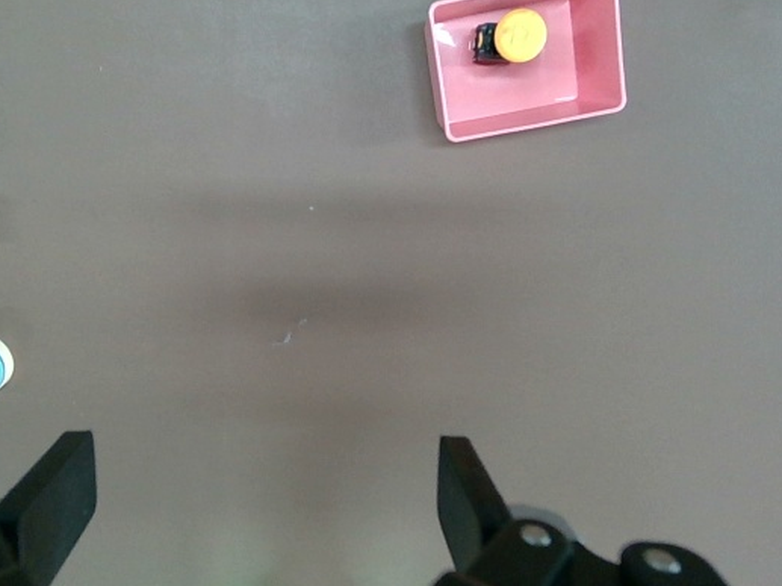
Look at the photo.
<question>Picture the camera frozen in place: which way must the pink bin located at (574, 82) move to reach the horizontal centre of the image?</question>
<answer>left</answer>
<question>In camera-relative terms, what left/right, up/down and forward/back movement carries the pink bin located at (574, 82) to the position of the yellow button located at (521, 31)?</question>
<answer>left 7.9 centimeters, up 1.6 centimeters, back 8.7 centimeters</answer>
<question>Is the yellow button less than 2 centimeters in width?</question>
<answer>no</answer>
